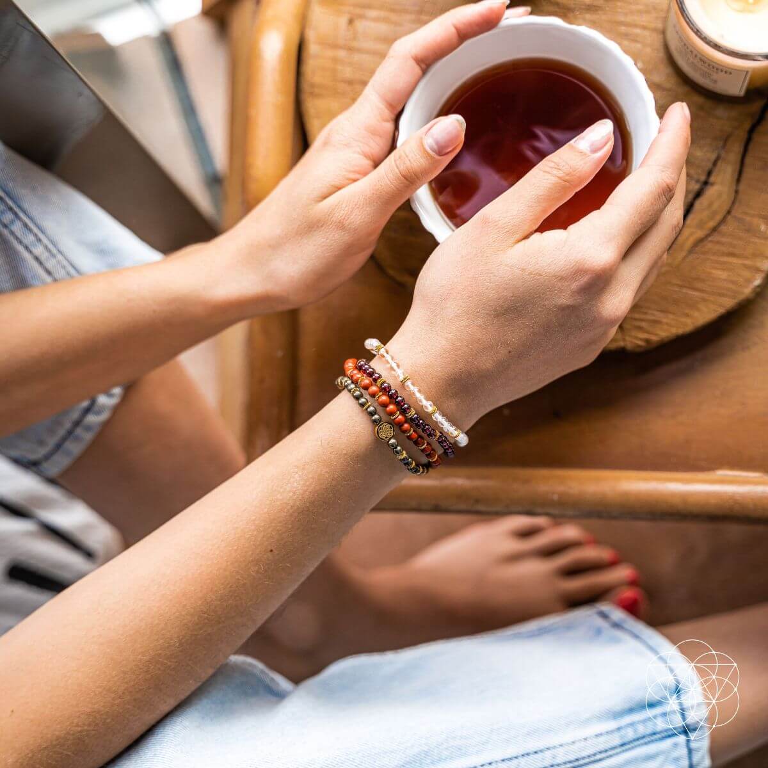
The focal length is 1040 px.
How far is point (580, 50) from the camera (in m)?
0.45
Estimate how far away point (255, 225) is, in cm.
49.5
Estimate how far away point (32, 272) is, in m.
0.53
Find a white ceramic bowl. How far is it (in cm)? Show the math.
Location: (528, 46)
Edge pixels: (399, 122), (630, 60)
Span in the image = sqrt((630 - 399)^2 + (122 - 60)^2) = 239 px
True span ≈ 10.5 cm
Depth = focal length * true span / span in the image = 1040 * 10.5 / 239 = 45.7 cm
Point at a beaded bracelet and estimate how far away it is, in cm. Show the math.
Location: (418, 394)
Edge pixels: (368, 338), (464, 445)
Span in the image = sqrt((464 - 368)^2 + (445 - 338)^2) = 144 px
True span ≈ 6.2 cm
Depth = focal length * true span / span in the image = 1040 * 6.2 / 144 = 44.8 cm
